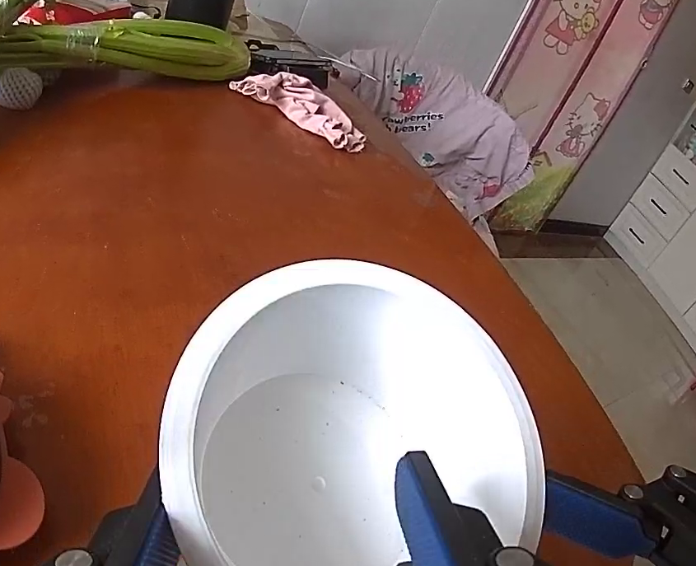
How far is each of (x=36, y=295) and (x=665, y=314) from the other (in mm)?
3252

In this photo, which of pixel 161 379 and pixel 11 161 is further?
pixel 11 161

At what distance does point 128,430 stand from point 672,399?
260.0 cm

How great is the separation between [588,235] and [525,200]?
0.873m

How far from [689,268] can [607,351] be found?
3.391 feet

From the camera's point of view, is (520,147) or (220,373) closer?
(220,373)

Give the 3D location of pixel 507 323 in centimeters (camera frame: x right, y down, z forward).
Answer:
(15.9, 3.8, 48.5)

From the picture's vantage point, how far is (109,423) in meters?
0.260

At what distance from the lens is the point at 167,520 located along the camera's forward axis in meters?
0.090

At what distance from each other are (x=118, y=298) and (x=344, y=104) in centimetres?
54.6

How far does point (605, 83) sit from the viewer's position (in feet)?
6.227

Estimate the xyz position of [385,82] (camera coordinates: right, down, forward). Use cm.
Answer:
(10.4, -52.6, 125.5)

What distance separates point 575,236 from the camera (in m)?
2.829

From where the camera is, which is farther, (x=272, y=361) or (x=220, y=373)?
(x=272, y=361)

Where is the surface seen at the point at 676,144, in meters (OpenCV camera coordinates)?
(2.006, -0.881, 2.528)

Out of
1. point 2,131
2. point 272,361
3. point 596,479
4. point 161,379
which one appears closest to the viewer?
point 272,361

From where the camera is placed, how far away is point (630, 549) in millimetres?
120

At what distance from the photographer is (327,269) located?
0.137m

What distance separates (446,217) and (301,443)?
48.8 cm

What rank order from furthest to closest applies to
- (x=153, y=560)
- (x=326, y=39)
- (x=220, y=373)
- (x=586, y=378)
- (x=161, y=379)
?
(x=586, y=378) → (x=326, y=39) → (x=161, y=379) → (x=220, y=373) → (x=153, y=560)

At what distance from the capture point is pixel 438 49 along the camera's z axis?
1471 mm

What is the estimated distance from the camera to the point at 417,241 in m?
0.529

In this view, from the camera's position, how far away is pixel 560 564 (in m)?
0.298
